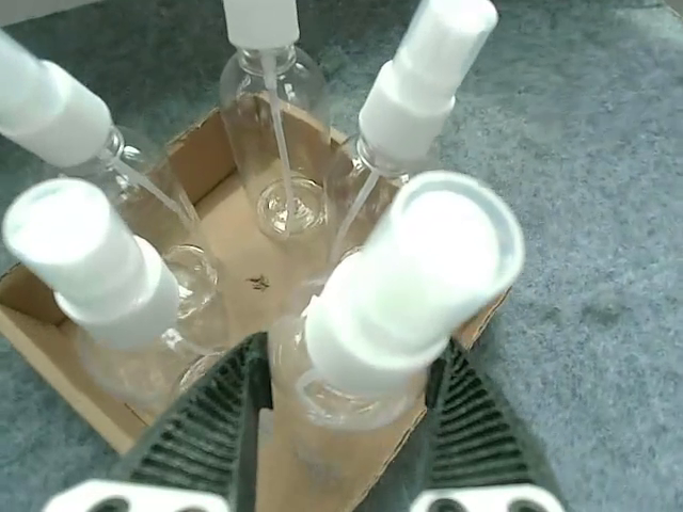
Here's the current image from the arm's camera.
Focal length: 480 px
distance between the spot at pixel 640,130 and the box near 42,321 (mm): 339
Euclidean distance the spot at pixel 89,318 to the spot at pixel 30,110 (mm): 54
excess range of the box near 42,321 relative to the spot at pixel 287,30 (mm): 48
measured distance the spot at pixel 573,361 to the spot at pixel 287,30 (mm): 190
